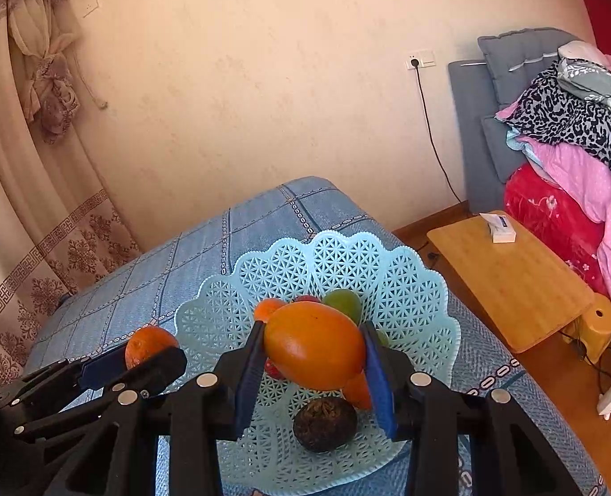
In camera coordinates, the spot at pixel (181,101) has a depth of 906 millimeters.
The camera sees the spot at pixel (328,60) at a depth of 937 millimeters.
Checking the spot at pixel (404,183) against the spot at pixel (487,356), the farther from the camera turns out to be the spot at pixel (404,183).
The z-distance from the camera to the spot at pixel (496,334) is 590 millimeters.
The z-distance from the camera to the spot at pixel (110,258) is 982 millimeters.
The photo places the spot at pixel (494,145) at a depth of 983 millimeters.
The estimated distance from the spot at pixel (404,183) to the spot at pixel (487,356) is 1247 millimeters.
